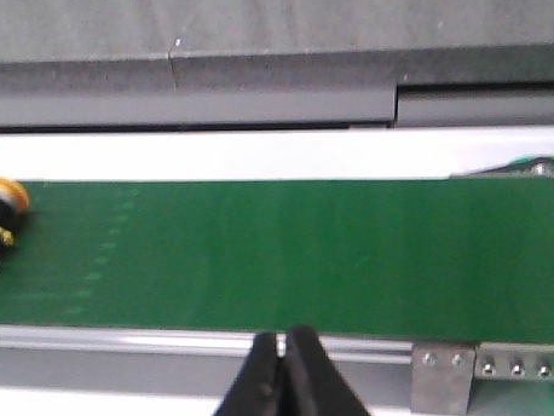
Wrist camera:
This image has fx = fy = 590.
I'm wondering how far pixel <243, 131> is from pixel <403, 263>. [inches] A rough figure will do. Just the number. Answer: 13
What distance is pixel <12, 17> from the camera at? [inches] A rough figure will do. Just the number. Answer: 27
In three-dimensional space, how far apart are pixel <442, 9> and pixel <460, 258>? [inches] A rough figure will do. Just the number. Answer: 13
